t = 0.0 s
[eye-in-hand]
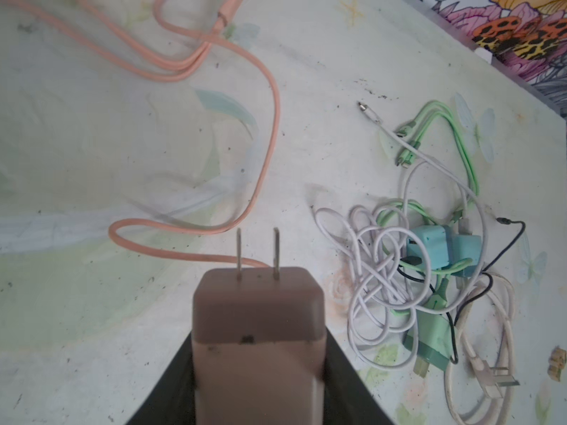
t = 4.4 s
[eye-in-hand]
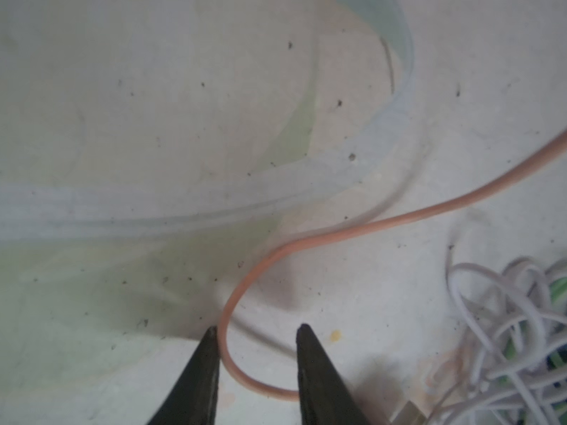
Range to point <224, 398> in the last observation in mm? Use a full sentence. The estimated depth of point <224, 398> in the last observation from the camera is 109 mm.
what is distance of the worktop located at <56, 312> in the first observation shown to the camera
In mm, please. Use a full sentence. From where the picture was taken, the worktop located at <56, 312> in the first observation shown is about 130 mm away.
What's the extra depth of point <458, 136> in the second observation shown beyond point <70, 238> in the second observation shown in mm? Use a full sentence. With point <70, 238> in the second observation shown set to zero depth, point <458, 136> in the second observation shown sits at 38 mm.
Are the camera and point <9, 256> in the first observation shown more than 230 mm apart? no
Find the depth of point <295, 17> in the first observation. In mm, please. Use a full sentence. Seen from the camera, point <295, 17> in the first observation lies at a depth of 220 mm.
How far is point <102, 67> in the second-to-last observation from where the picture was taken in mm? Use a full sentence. Point <102, 67> in the second-to-last observation is at a depth of 143 mm.
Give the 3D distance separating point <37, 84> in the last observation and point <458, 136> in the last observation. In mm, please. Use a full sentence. Measured in 3D, the distance from point <37, 84> in the last observation to point <458, 136> in the last observation is 151 mm.
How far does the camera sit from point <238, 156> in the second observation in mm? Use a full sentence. The depth of point <238, 156> in the second observation is 81 mm.
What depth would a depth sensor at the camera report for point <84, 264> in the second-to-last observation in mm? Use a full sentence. From where the picture was taken, point <84, 264> in the second-to-last observation is about 137 mm away.
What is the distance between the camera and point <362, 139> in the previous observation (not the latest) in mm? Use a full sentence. From where the picture was taken, point <362, 139> in the previous observation (not the latest) is about 258 mm away.
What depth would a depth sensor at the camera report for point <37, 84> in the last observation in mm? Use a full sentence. As far as I can tell, point <37, 84> in the last observation is 58 mm from the camera.
